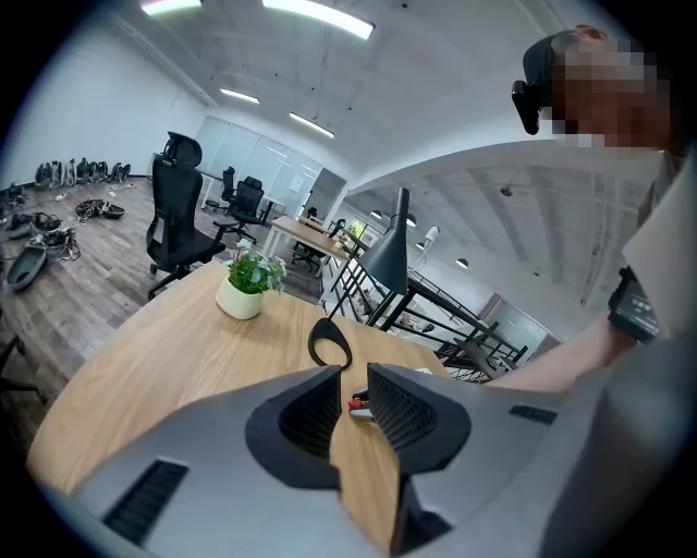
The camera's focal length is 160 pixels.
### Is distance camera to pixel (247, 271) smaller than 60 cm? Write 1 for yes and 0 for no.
1

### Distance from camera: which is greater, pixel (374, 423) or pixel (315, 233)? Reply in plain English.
Pixel (315, 233) is farther.

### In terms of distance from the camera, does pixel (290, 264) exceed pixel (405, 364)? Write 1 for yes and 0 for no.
1

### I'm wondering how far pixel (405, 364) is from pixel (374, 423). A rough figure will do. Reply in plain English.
Roughly 35 cm in a straight line.

